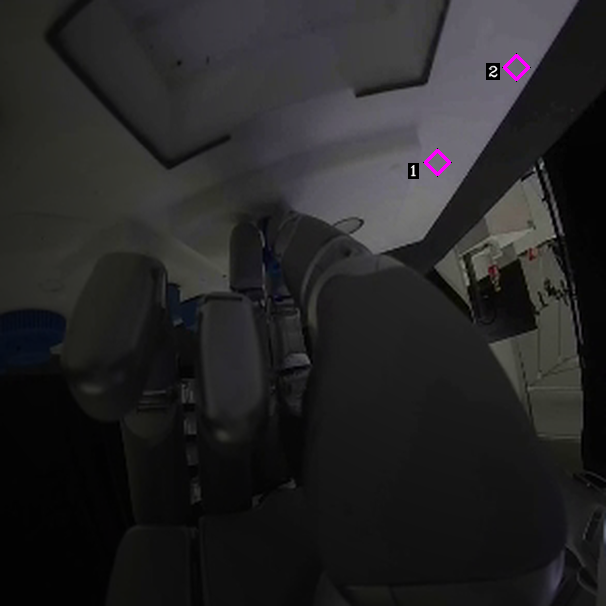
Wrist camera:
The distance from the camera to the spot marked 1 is 129 mm.
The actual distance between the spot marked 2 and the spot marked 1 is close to 60 mm.
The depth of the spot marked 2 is 72 mm.
